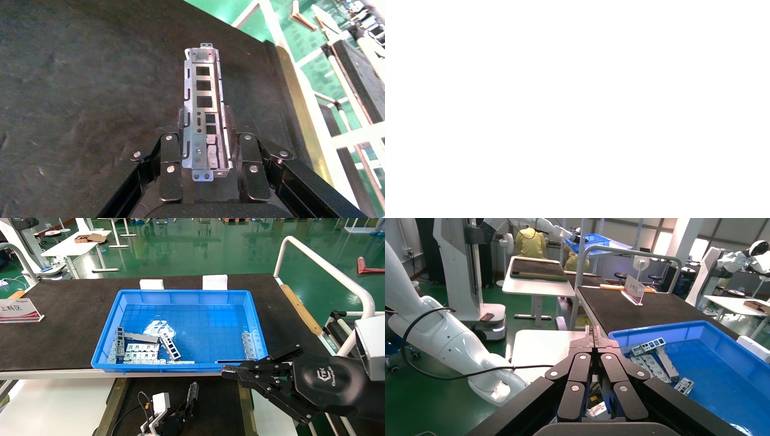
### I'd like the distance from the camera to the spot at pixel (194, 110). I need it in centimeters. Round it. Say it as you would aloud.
sixteen centimetres

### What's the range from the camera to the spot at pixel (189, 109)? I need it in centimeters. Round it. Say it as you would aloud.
sixteen centimetres

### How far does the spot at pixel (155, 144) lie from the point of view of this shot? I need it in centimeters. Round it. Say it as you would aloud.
eleven centimetres

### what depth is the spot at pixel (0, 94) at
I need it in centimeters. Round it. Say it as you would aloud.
fifteen centimetres

